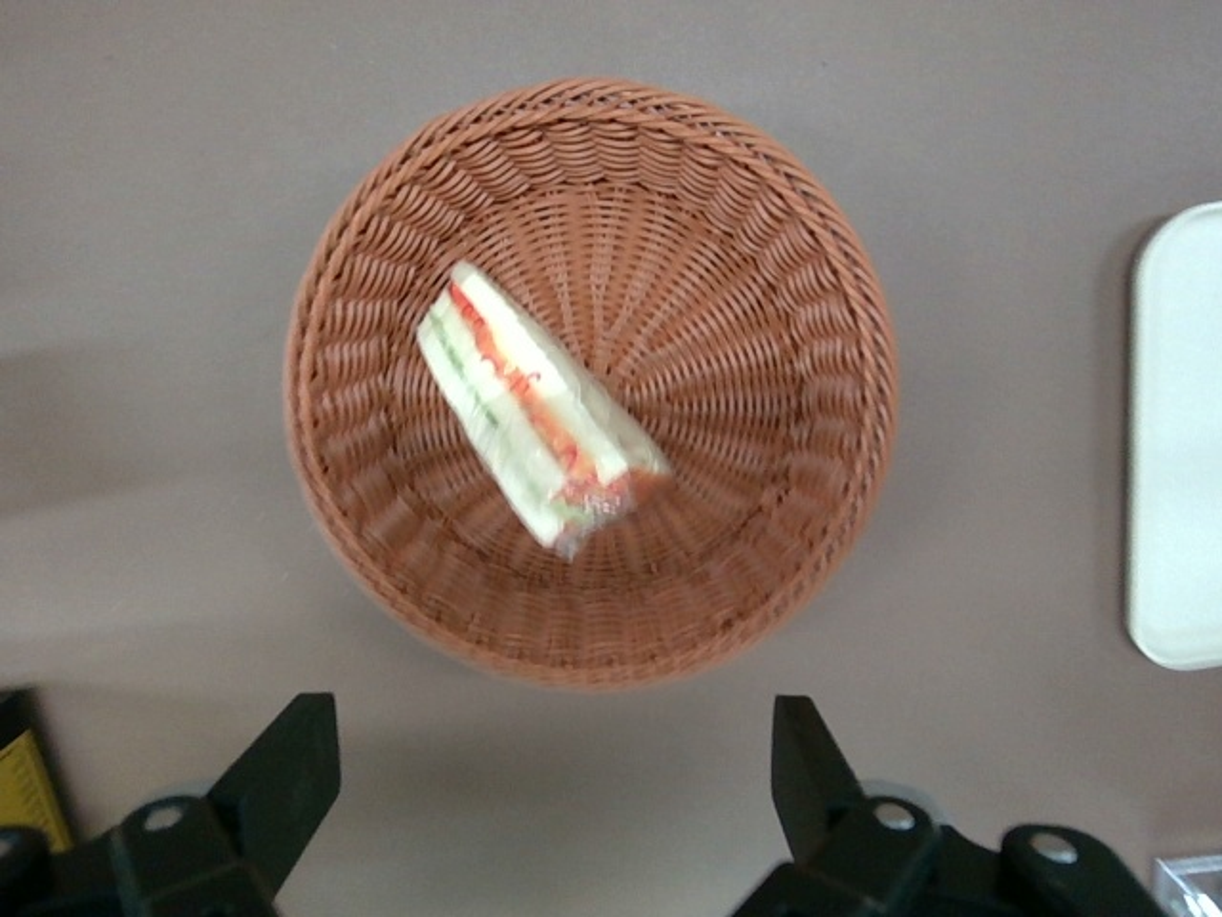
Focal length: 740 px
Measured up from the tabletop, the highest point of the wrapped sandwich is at 13.2 cm.
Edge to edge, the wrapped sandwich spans 5.7 cm.
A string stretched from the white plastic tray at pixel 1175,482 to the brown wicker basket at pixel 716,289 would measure 29.0 cm.
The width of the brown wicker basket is 28.6 cm.
